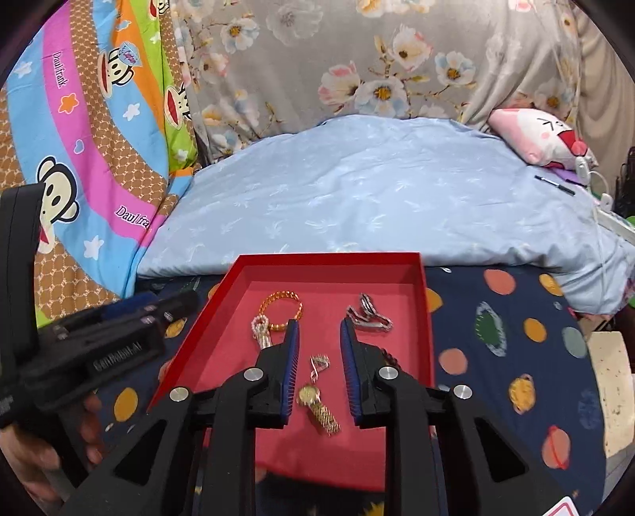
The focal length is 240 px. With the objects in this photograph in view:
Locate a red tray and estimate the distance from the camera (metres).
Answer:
[330,259], 0.302 metres

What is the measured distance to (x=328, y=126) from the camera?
88.8cm

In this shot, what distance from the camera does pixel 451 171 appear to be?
0.491 metres

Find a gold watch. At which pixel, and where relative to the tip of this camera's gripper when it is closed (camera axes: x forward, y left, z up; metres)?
[320,405], offset (0.064, 0.000, -0.085)

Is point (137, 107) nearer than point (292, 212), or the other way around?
point (292, 212)

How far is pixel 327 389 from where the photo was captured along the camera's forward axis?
0.215 metres

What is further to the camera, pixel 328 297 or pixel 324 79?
pixel 324 79

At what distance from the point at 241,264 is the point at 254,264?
19 mm

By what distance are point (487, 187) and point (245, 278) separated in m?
0.502

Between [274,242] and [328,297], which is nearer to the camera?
[328,297]

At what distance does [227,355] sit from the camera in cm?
26.3

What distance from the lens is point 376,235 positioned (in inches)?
13.24

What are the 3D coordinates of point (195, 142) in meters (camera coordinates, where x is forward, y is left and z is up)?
(0.805, 0.495, 0.499)

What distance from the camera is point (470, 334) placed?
8.78 inches

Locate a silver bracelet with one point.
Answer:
(369, 316)

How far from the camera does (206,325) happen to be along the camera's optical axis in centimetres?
26.2

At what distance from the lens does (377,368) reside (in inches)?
3.29

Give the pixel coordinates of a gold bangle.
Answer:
(282, 308)

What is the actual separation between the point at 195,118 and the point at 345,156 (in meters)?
0.675

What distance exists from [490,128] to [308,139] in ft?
2.480

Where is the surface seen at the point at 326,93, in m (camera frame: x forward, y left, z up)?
(0.808, -0.031, 0.694)
